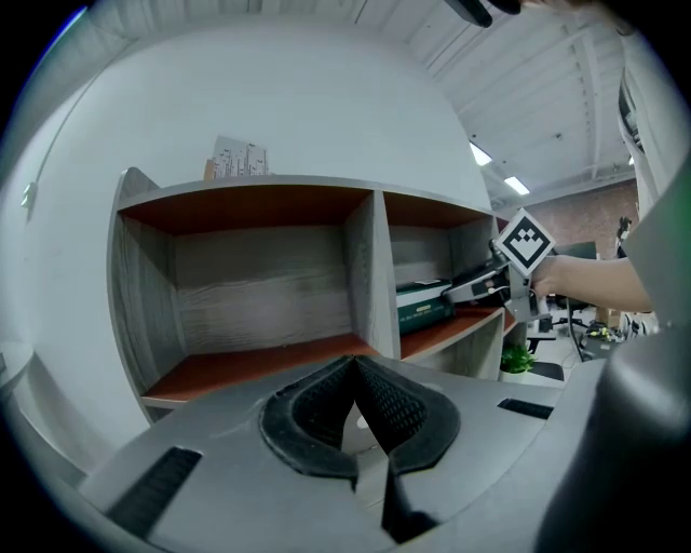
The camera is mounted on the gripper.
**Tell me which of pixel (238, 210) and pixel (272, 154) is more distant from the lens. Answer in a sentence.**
When pixel (238, 210) and pixel (272, 154) are compared by camera distance, the farther is pixel (272, 154).

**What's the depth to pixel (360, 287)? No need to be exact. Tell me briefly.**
The camera sees pixel (360, 287) at a depth of 248 millimeters.

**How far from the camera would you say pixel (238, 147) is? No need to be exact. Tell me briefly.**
Pixel (238, 147) has a depth from the camera of 193 millimeters.

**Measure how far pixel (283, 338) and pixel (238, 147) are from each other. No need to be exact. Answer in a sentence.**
The actual distance between pixel (283, 338) and pixel (238, 147) is close to 329 millimeters.

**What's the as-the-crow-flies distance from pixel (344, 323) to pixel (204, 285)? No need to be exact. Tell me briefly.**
The straight-line distance between pixel (344, 323) and pixel (204, 285) is 252 millimeters.

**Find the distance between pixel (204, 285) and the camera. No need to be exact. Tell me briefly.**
Pixel (204, 285) is at a depth of 213 millimeters.

